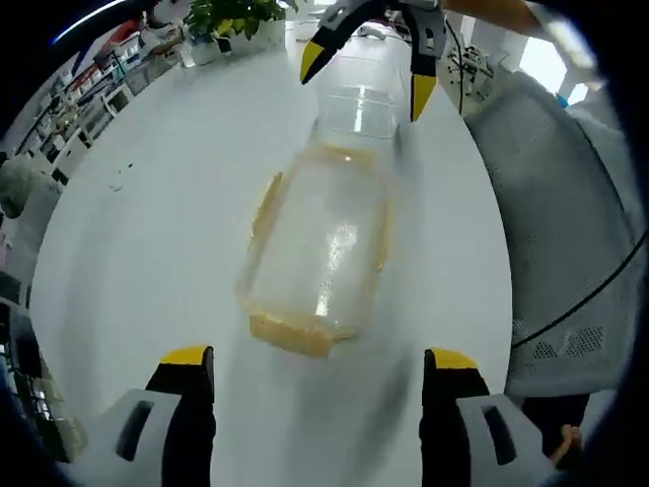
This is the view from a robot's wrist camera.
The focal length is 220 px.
camera-to-point (388, 363) distance: 14.5 centimeters
point (283, 73) z distance from camera: 33.7 centimeters
closer to viewer the white table at (152, 233) vs point (318, 358): point (318, 358)
point (337, 196) range from camera: 20.1 centimeters
point (442, 343) depth: 14.7 centimeters
more remote of point (380, 416) and point (228, 172): point (228, 172)
